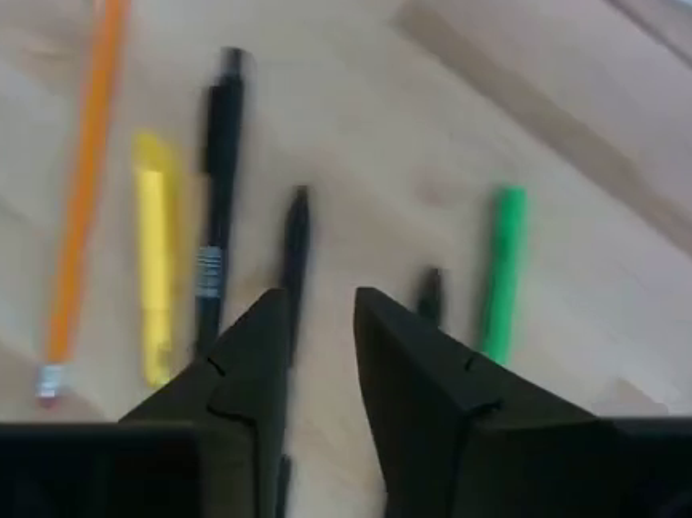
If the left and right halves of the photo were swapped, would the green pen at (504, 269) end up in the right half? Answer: no
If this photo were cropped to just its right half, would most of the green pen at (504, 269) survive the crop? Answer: yes
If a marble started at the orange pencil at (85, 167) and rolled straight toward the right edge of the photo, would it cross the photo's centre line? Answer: yes
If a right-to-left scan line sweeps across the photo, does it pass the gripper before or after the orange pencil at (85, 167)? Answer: before
